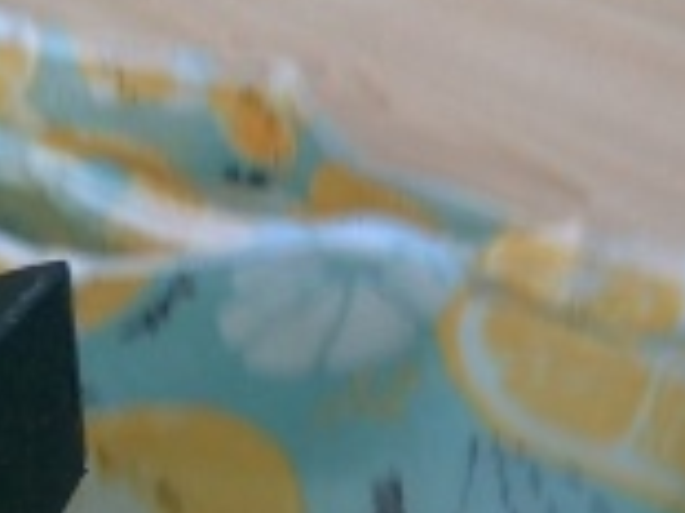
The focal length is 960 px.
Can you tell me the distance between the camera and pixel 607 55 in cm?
33.0

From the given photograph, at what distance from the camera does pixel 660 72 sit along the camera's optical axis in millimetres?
326

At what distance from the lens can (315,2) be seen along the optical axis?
0.342m

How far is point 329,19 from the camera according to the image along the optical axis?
33.8 cm

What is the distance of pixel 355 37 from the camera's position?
1.095 ft

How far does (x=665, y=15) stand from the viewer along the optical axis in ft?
1.118

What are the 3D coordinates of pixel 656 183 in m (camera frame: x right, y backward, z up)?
(0.100, -0.302, 0.023)

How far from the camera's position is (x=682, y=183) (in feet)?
0.992

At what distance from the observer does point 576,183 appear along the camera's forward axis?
0.302 metres

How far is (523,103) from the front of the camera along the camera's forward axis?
318mm
